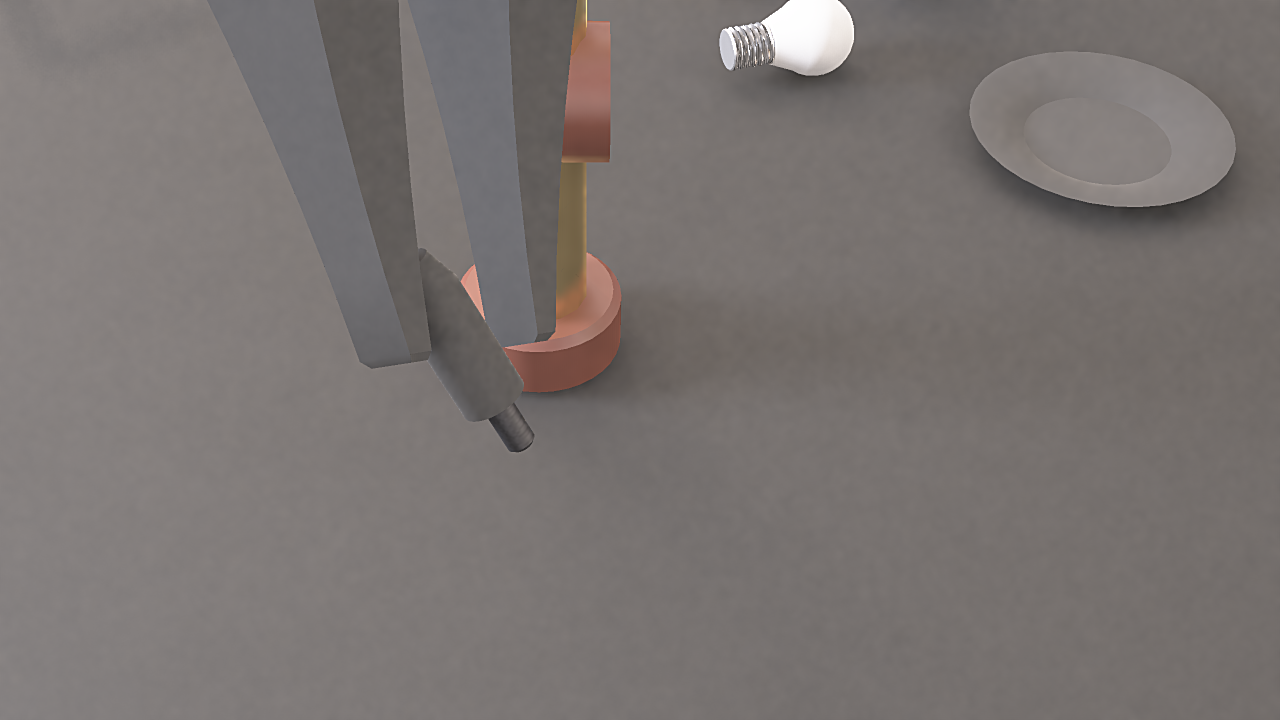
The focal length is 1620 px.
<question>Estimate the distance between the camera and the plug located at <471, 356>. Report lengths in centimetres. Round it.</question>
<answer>28 cm</answer>
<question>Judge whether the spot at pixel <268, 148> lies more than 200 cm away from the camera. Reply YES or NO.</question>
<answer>NO</answer>
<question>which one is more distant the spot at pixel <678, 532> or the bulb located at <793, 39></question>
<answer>The bulb located at <793, 39></answer>
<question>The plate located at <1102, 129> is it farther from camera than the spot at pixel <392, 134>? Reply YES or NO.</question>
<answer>YES</answer>
